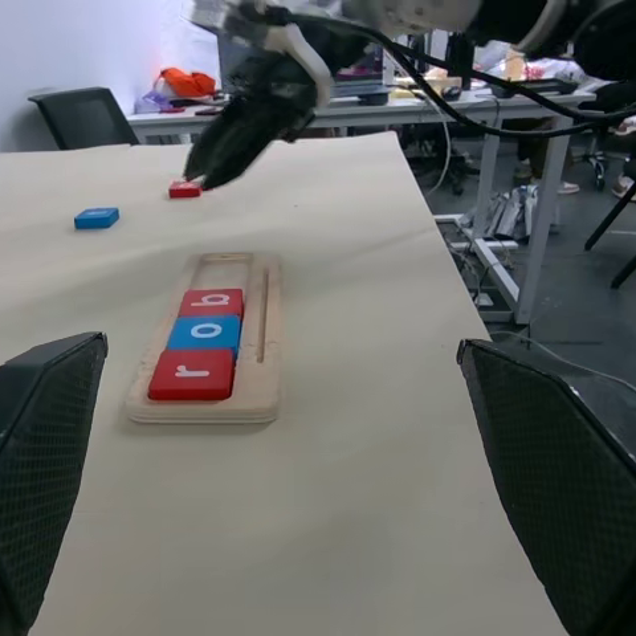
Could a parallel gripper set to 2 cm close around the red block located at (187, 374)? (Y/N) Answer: N
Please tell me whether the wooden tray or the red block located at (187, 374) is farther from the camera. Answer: The wooden tray, by depth.
